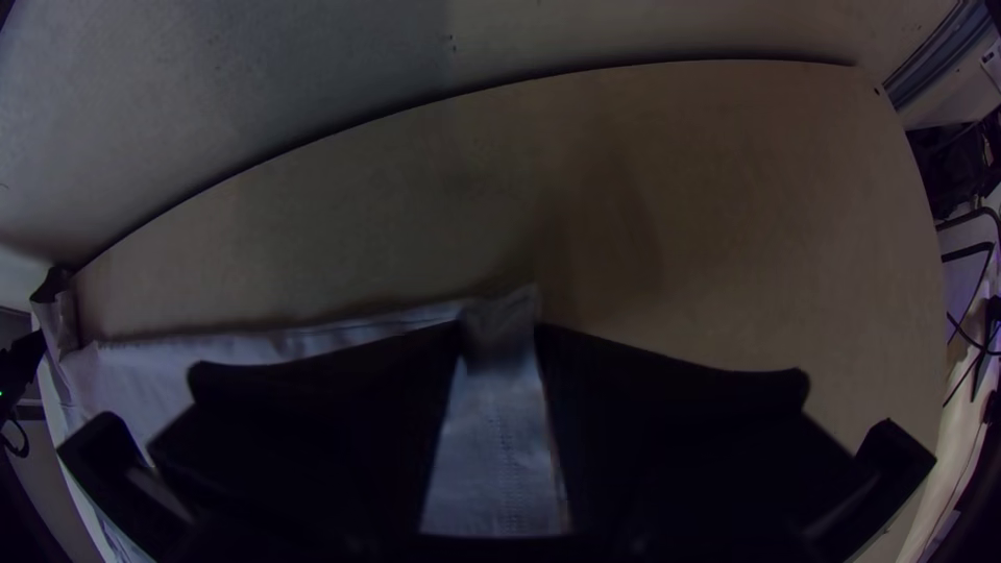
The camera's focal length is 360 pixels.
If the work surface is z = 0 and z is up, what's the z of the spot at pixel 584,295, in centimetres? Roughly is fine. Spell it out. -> Zero centimetres
